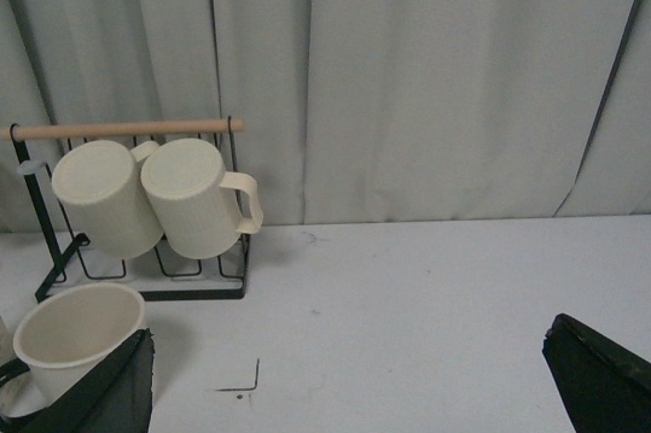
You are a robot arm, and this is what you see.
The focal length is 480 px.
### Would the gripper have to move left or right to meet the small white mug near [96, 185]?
Left for the small white mug near [96, 185].

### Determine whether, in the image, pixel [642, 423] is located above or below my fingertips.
Pixel [642, 423] appears below the fingertips in the image.

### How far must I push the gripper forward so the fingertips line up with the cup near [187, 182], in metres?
Looks like 0.312 metres.

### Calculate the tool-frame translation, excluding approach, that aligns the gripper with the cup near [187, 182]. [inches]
To center the cup near [187, 182] on the tool axis, the gripper moves 4.0 inches left and 4.4 inches down.

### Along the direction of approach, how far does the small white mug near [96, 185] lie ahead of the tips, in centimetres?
The small white mug near [96, 185] is 31.0 centimetres ahead.

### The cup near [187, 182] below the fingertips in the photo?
No.

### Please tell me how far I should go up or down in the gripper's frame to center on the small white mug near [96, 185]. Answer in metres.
The TCP, moving up or down in the gripper's own frame to center on the small white mug near [96, 185], needs to go 0.114 metres down.

